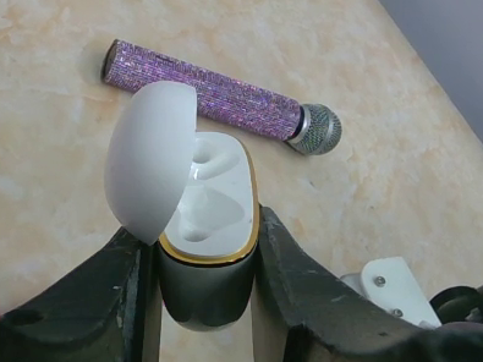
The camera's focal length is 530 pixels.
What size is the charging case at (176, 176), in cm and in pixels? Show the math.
Real size ≈ 5.1 cm
Opposite edges: (133, 98), (246, 301)
Size in the image = √((246 - 133)² + (301 - 98)²) = 232 px
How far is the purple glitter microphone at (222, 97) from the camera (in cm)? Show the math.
Real size ≈ 3.9 cm
Opposite edges: (215, 120), (229, 78)
Size in the image = √((229 - 215)² + (120 - 78)²) = 44 px
Depth = focal length × real size / size in the image = 530 × 3.9 / 44 = 47.0 cm
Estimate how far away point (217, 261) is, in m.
0.107
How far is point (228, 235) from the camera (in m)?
0.112
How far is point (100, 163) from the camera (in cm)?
40.4
